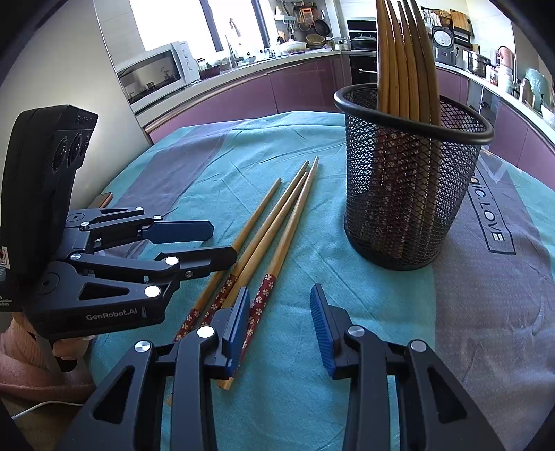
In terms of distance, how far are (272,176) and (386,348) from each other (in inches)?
6.94

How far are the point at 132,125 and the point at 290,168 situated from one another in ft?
1.503

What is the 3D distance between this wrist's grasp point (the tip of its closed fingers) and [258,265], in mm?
26

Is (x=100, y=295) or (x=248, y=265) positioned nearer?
(x=100, y=295)

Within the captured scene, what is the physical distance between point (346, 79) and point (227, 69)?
1287mm

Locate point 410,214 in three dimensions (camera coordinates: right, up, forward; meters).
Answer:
(0.063, 0.012, 0.088)

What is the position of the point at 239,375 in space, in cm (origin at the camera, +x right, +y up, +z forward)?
(-2.2, -7.4, 9.8)

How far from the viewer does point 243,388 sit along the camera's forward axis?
93 millimetres

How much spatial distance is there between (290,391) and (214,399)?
43 mm

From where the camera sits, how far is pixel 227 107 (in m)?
0.720

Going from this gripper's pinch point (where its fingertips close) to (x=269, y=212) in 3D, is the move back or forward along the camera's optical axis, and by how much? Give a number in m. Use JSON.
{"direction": "forward", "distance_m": 0.042}

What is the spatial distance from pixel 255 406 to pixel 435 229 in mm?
133

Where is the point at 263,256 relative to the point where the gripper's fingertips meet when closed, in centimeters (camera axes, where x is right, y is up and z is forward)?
(-1.1, 2.5, 1.5)

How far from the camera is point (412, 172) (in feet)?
0.232

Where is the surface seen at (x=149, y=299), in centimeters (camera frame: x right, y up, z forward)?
(-5.2, -2.4, 7.2)

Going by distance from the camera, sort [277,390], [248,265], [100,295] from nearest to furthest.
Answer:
[100,295] → [277,390] → [248,265]

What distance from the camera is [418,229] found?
92 mm

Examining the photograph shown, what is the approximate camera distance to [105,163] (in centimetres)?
34.5

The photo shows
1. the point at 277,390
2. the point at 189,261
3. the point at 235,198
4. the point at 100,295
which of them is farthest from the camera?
the point at 235,198

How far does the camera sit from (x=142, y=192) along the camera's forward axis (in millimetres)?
258

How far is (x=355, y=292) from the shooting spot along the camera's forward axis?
116 millimetres

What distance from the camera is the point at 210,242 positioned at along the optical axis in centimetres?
16.5

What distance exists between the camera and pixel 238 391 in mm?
92

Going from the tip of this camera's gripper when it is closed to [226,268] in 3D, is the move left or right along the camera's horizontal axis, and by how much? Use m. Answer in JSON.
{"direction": "left", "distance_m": 0.034}

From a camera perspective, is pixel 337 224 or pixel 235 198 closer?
pixel 337 224

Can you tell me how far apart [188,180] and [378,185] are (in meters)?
0.222

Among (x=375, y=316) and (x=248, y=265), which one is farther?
(x=248, y=265)
